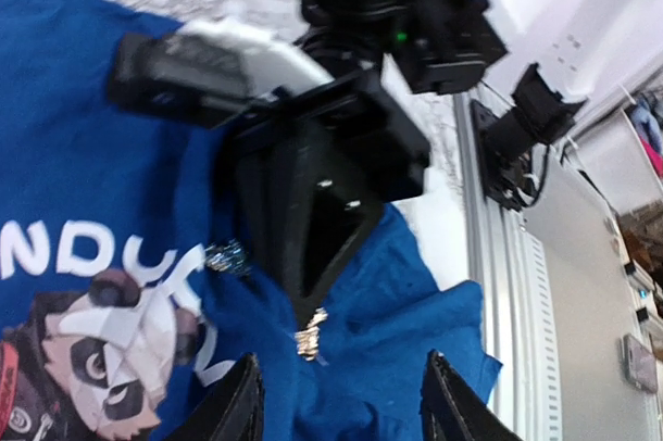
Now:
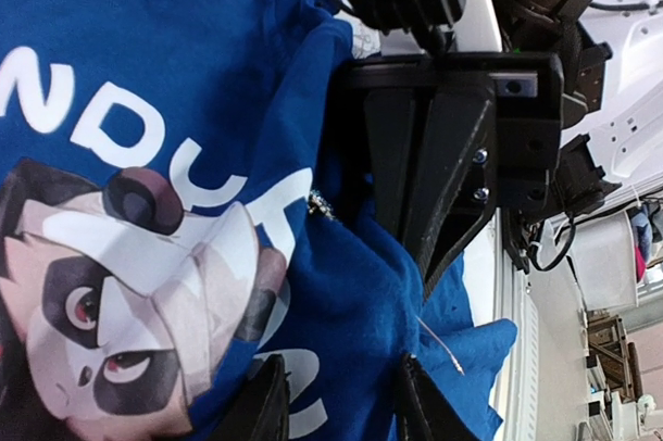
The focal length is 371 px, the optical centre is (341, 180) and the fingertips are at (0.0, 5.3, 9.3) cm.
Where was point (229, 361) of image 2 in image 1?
[175, 378]
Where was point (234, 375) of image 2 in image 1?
[182, 386]
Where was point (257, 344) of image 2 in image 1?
[193, 364]
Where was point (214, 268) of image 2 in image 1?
[150, 329]
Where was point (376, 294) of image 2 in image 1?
[253, 321]
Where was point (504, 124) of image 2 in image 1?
[357, 141]
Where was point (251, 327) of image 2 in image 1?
[182, 357]
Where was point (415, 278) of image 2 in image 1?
[281, 303]
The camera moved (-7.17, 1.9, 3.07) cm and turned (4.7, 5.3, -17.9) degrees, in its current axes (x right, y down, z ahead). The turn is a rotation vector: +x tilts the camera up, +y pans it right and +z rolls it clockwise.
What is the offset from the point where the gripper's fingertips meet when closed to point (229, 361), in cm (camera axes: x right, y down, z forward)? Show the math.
Match in image 1: (175, 378)
Lens distortion: too large to triangulate
Depth by eye ≈ 7.6 cm
Right of the camera ≈ -2.6 cm
Down from the camera ≈ 4.2 cm
From the fingertips = (right, down, depth) − fingertips = (-2.6, 4.2, 7.6) − (0.0, 5.3, 9.3) = (-2.6, -1.1, -1.7) cm
Between the fingers? maybe
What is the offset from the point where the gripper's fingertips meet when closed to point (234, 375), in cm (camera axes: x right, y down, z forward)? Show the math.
Match in image 1: (182, 386)
Lens distortion: too large to triangulate
Depth by eye ≈ 7.6 cm
Right of the camera ≈ -2.5 cm
Down from the camera ≈ 4.5 cm
From the fingertips = (right, down, depth) − fingertips = (-2.5, 4.5, 7.6) − (0.0, 5.3, 9.3) = (-2.5, -0.8, -1.7) cm
Between the fingers? maybe
